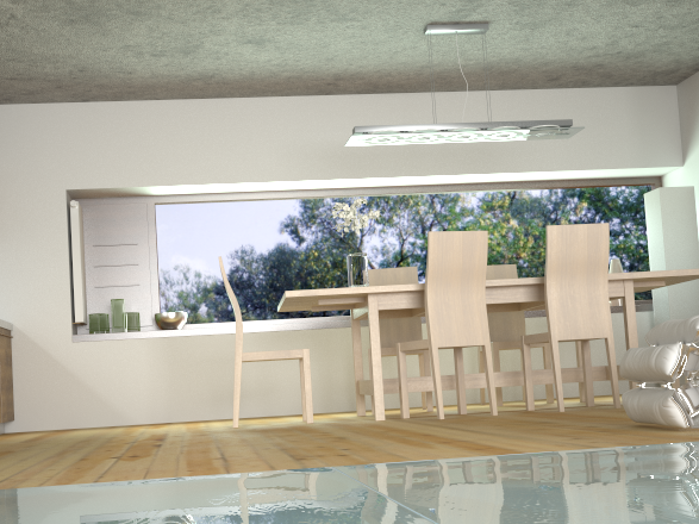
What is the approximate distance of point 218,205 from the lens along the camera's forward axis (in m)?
8.45

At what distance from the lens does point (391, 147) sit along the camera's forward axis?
8.28 metres

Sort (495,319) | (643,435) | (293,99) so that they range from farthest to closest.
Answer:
(293,99) > (495,319) > (643,435)

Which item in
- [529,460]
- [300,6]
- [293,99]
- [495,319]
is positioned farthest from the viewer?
[293,99]

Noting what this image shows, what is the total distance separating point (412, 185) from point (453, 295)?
2.93 meters

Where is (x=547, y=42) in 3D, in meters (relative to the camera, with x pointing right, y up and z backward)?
(1.34, 1.49, -7.32)

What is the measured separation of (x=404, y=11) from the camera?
21.3 ft

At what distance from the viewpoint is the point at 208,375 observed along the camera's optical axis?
786cm

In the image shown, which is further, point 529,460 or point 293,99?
point 293,99

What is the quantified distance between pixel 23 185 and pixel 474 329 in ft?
12.5

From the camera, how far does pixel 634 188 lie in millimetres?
9014

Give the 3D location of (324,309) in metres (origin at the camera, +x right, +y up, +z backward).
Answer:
(-0.16, -0.30, -6.76)

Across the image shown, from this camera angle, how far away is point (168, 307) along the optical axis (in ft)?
27.2

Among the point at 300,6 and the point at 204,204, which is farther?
the point at 204,204

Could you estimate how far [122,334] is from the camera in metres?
7.80

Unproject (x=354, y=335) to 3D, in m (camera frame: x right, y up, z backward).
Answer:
(0.03, -0.48, -6.92)

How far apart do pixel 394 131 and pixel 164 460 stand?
11.3ft

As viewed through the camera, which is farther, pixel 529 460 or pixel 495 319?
pixel 495 319

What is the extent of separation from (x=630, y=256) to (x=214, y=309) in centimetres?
349

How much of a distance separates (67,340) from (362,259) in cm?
258

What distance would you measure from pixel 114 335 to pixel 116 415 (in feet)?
1.94

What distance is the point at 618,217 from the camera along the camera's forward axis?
8.96 m

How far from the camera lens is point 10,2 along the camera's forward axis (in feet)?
19.3
